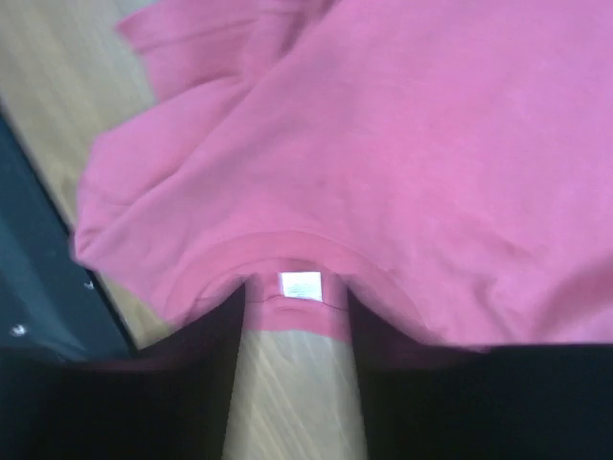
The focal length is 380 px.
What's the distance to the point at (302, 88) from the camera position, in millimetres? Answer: 232 millimetres, roughly.
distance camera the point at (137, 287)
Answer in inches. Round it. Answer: Maybe 11 inches.
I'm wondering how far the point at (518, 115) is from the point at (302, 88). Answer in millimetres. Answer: roughly 131 millimetres
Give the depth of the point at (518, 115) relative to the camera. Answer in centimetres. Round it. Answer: Somewhere near 22 centimetres.
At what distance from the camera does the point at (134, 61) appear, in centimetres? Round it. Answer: Roughly 24 centimetres.
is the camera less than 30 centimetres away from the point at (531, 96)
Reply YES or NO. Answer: YES
